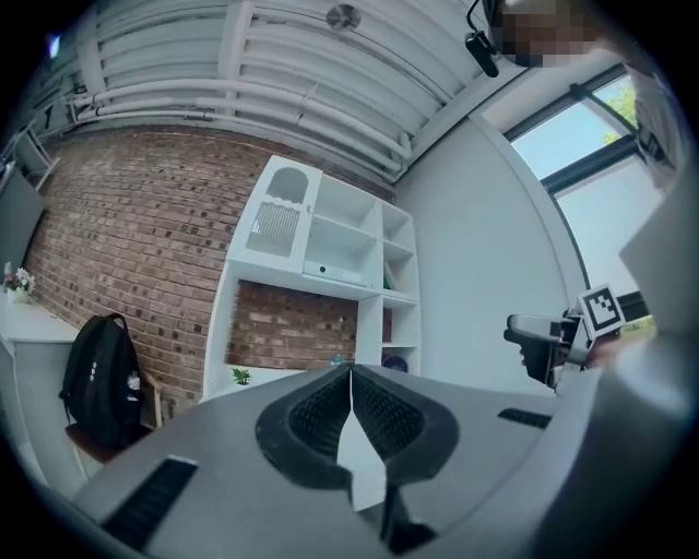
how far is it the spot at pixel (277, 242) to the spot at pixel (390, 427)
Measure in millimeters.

roughly 726 mm

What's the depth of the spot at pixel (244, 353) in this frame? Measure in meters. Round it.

roughly 0.75 m

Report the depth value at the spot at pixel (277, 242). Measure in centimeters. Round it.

roughly 67 cm

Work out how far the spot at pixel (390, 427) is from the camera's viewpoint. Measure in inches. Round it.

roughly 3 in

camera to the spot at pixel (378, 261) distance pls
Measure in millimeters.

roughly 911 mm

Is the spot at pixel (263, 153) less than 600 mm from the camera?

no

